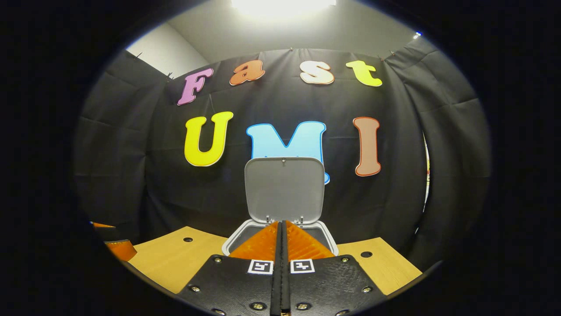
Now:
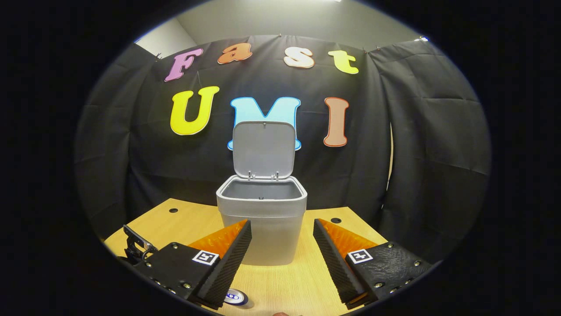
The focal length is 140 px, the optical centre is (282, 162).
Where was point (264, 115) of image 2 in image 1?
[285, 144]
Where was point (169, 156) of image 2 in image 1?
[185, 185]
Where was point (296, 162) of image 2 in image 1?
[326, 197]
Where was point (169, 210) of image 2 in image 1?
[183, 239]
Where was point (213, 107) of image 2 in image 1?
[227, 136]
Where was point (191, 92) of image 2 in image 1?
[204, 118]
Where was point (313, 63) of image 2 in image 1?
[333, 78]
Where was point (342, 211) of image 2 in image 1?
[374, 243]
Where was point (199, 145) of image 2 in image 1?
[215, 177]
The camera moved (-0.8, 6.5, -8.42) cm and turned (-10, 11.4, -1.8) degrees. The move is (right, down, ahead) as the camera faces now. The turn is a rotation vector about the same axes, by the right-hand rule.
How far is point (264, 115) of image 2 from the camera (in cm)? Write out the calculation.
In image 1: (285, 144)
Lens distortion: too large to triangulate
Depth ≈ 60.9 cm
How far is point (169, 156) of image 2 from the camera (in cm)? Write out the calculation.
In image 1: (185, 185)
Lens distortion: too large to triangulate
Depth ≈ 61.0 cm
